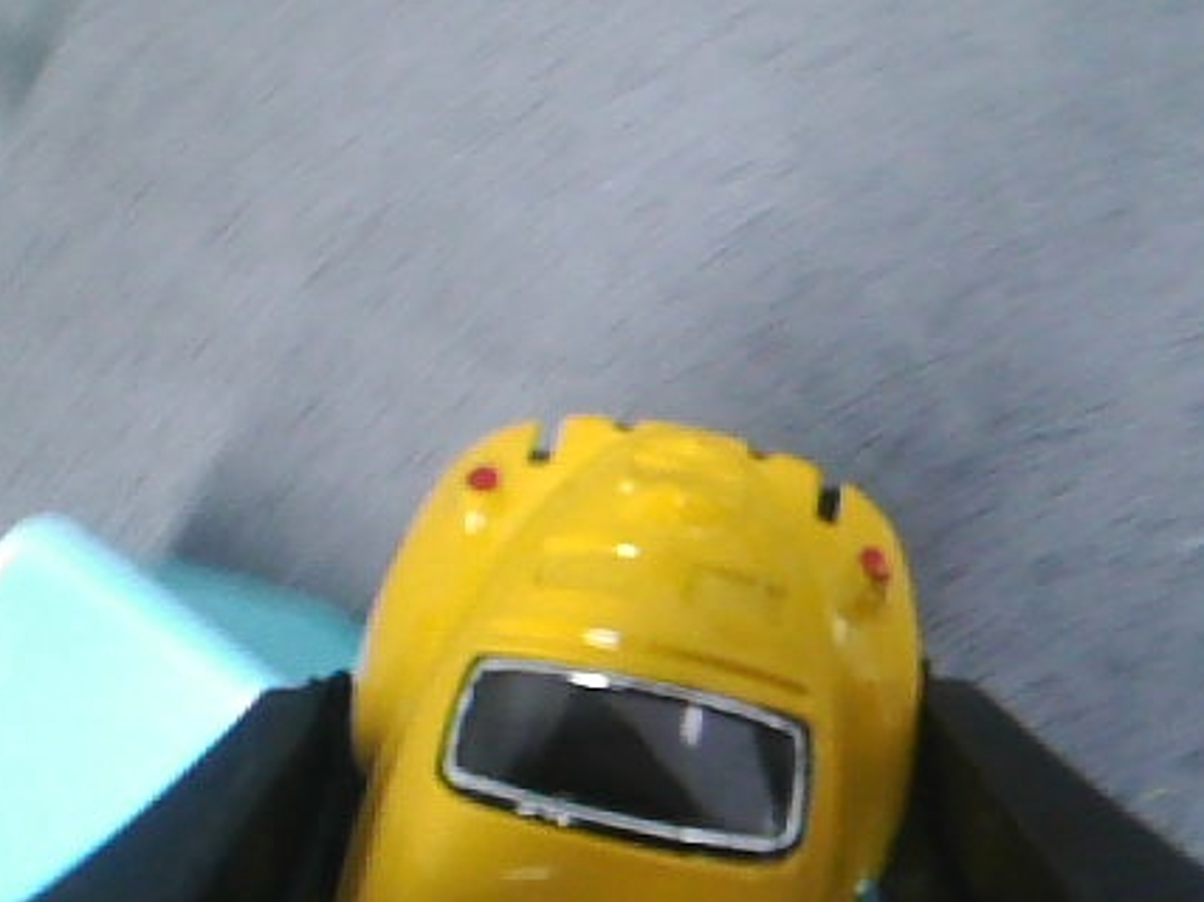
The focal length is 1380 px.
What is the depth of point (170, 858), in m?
0.09
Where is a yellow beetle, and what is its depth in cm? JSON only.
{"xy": [641, 672], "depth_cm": 9.7}
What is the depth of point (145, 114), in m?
0.44
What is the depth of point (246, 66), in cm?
42.4
